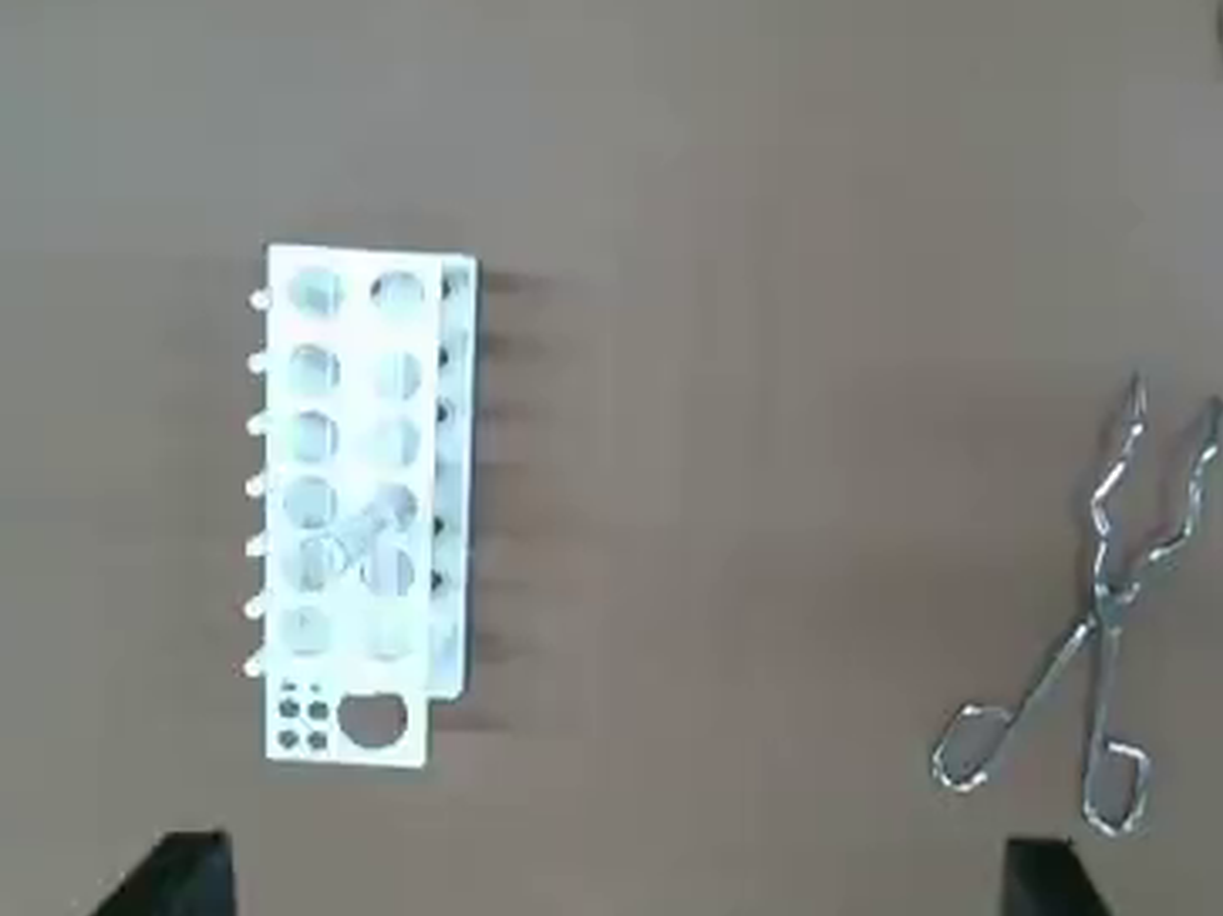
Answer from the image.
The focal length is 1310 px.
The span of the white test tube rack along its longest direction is 0.220 meters.
